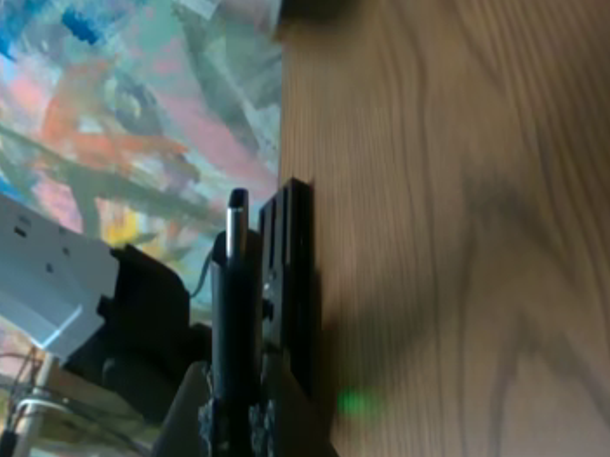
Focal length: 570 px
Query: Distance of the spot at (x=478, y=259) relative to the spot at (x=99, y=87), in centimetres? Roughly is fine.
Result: 76 cm
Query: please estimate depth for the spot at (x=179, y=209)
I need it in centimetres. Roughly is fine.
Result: 113 cm
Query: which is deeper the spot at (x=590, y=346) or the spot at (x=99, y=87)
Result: the spot at (x=99, y=87)
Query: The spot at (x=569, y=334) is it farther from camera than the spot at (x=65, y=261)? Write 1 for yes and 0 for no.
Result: 0
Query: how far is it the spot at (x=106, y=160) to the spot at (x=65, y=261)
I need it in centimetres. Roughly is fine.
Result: 76 cm
